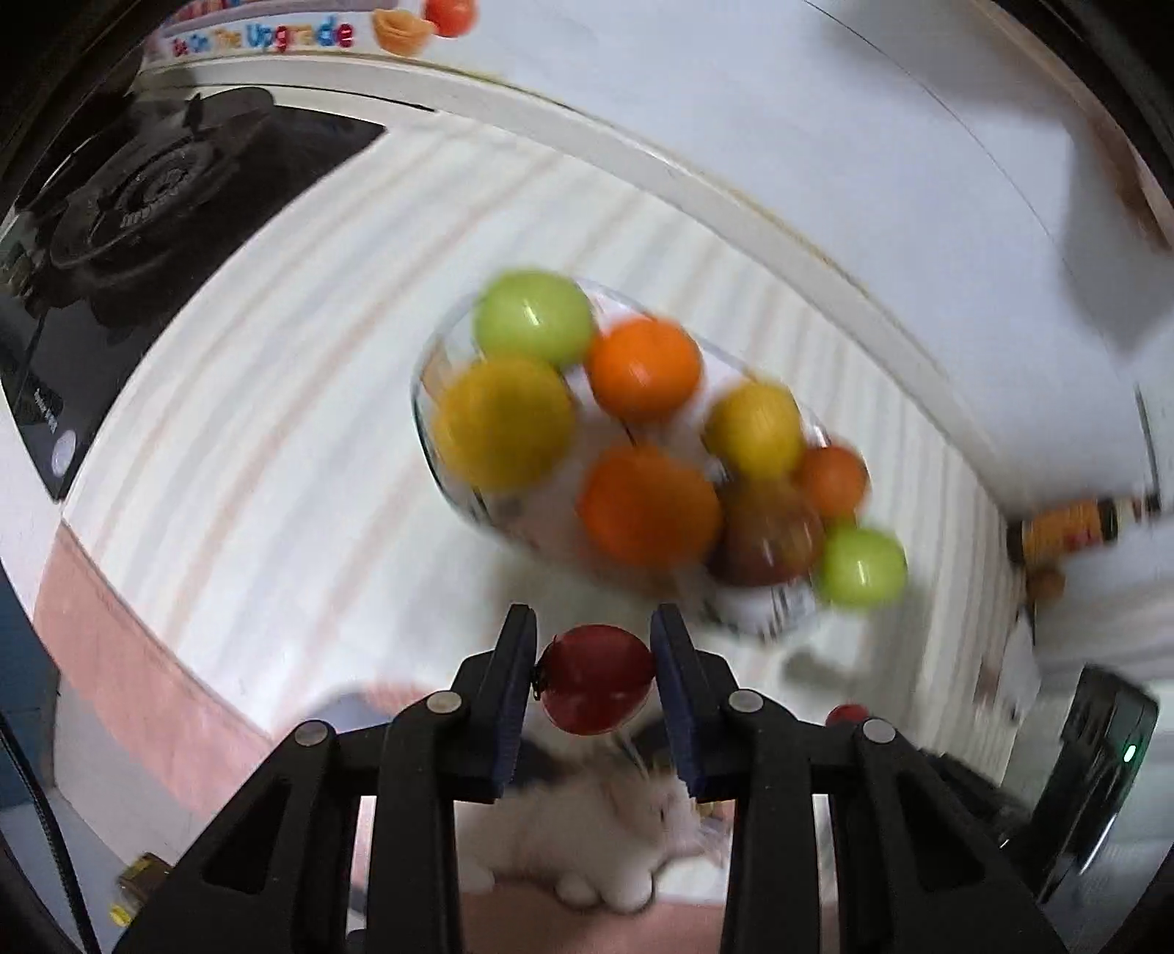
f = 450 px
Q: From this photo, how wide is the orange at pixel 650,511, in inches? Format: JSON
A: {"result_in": 2.6}
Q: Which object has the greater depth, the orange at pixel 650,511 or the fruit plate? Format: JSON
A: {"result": "fruit plate"}
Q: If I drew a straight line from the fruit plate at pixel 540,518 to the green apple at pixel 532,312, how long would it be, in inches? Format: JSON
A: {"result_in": 4.0}
